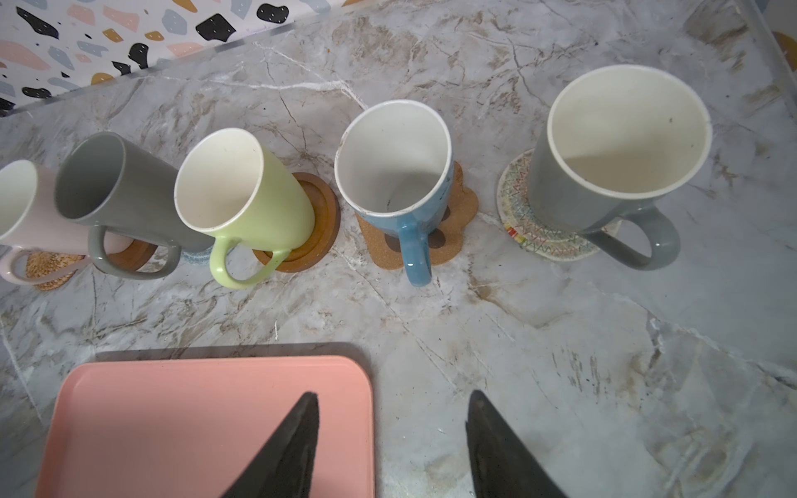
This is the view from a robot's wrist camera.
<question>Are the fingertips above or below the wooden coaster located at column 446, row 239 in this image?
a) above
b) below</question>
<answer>b</answer>
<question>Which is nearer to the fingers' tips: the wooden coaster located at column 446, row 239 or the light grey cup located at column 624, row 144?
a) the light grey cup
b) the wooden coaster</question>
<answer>b</answer>
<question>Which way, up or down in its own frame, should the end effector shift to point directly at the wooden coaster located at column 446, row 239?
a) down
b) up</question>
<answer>a</answer>
